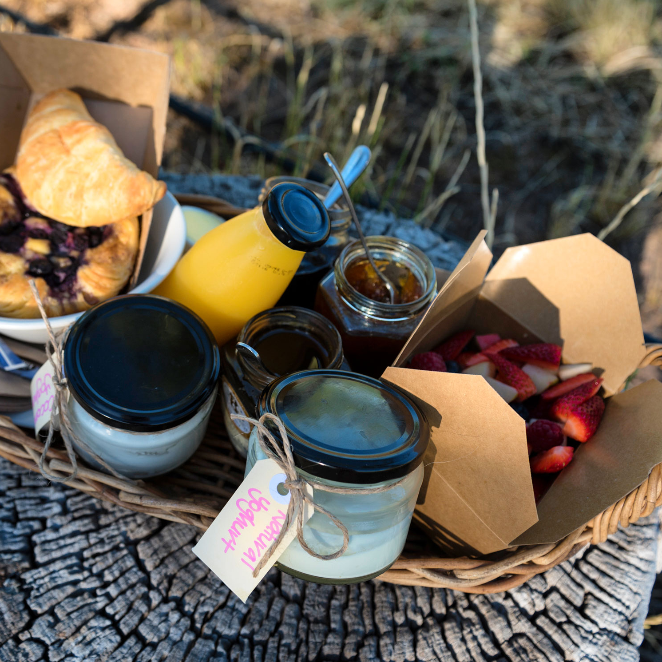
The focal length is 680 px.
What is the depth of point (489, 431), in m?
0.295
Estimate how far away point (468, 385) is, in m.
0.292
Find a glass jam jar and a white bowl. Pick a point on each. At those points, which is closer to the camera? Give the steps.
Glass jam jar: pixel (352, 461), depth ≈ 27.3 cm
White bowl: pixel (34, 328), depth ≈ 37.9 cm
Depths: 27.3 < 37.9
Closer: glass jam jar
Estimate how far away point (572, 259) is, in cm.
37.5
